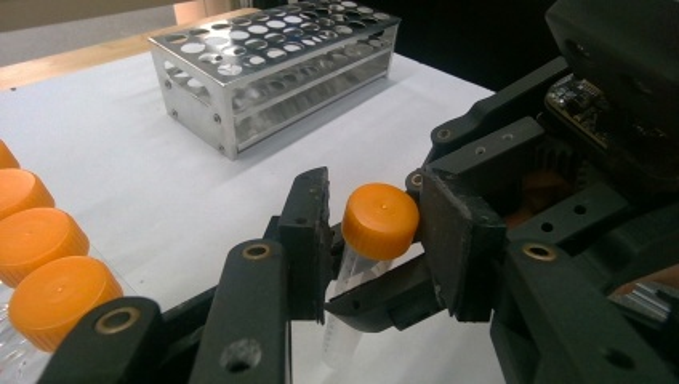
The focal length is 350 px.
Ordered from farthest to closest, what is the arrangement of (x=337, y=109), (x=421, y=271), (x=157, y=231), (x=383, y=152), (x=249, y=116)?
(x=337, y=109)
(x=383, y=152)
(x=249, y=116)
(x=157, y=231)
(x=421, y=271)

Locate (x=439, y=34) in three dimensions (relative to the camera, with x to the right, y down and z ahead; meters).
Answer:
(0.289, -0.457, 1.001)

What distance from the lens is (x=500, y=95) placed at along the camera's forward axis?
0.134 meters

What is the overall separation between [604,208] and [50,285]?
0.142 metres

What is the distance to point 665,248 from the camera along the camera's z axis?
8.4 centimetres

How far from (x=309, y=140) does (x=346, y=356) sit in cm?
22.1

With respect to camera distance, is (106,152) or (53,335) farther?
(106,152)

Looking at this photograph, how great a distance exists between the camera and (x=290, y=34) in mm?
327

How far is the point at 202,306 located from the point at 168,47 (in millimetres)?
283

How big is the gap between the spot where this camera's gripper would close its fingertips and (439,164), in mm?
37

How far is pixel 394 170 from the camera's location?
31.6cm

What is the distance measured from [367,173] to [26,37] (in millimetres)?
2333

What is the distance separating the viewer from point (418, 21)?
1.028 metres

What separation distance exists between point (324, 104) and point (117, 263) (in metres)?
0.238

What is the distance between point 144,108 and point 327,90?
7.24 inches

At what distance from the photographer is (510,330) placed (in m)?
0.070

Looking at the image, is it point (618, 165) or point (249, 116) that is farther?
point (249, 116)

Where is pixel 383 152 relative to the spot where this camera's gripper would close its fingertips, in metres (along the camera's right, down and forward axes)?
(0.032, -0.040, 0.221)

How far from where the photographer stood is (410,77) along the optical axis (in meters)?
0.450

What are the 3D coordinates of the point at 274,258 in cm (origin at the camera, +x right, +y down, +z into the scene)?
(-1.2, 1.3, 6.7)

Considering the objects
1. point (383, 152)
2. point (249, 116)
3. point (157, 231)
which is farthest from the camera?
point (383, 152)

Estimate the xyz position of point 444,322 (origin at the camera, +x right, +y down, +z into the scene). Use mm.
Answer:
(65, 81, 215)

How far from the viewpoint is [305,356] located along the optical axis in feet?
0.638

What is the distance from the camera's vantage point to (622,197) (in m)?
0.097

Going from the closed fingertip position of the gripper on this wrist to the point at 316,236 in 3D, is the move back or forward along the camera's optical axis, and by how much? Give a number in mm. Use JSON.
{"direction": "back", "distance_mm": 35}

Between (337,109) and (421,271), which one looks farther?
(337,109)

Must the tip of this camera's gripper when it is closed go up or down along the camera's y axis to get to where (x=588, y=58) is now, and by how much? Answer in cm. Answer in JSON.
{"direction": "up", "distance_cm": 4.0}
